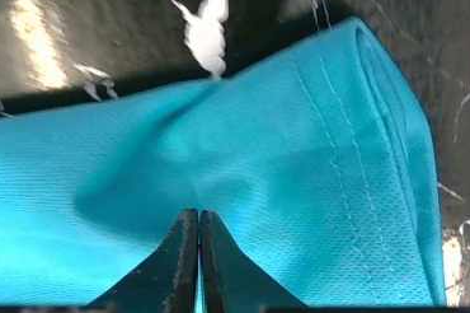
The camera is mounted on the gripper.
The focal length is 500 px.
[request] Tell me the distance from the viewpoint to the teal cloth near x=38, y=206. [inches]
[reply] around 6.1 inches
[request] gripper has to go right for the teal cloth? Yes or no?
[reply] no
